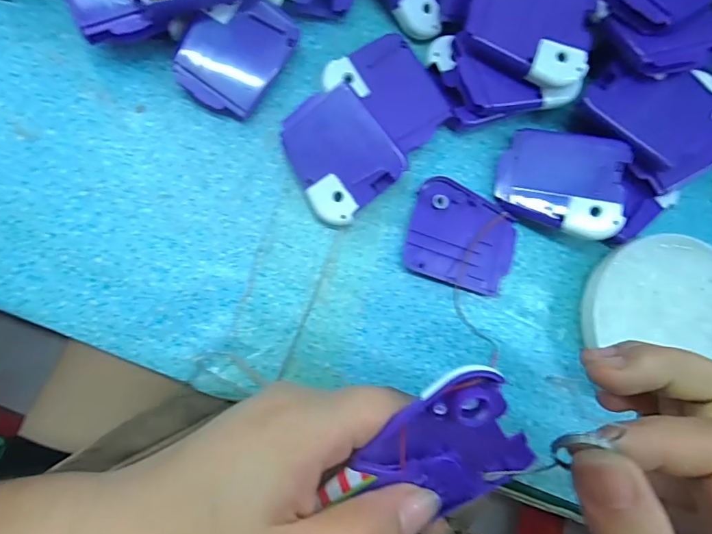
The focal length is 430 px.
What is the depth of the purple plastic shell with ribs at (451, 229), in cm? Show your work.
Opposite edges: (408, 220), (514, 254)
True size ≈ 5.9 cm
Apparent size = sqrt((514 - 408)^2 + (254 - 220)^2) = 111 px
Distance = focal length * true size / apparent size = 430 * 5.9 / 111 = 22.9 cm
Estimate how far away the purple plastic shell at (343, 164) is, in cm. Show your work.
Opposite edges: (300, 105), (374, 199)
True size ≈ 6.1 cm
Apparent size = sqrt((374 - 300)^2 + (199 - 105)^2) = 120 px
Distance = focal length * true size / apparent size = 430 * 6.1 / 120 = 21.9 cm
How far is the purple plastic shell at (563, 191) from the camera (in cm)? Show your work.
Opposite edges: (493, 185), (623, 185)
True size ≈ 6.9 cm
Apparent size = 623 - 493 = 130 px
Distance = focal length * true size / apparent size = 430 * 6.9 / 130 = 22.8 cm
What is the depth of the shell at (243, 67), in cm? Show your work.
Opposite edges: (267, 3), (198, 102)
True size ≈ 6.3 cm
Apparent size = sqrt((267 - 198)^2 + (102 - 3)^2) = 121 px
Distance = focal length * true size / apparent size = 430 * 6.3 / 121 = 22.4 cm
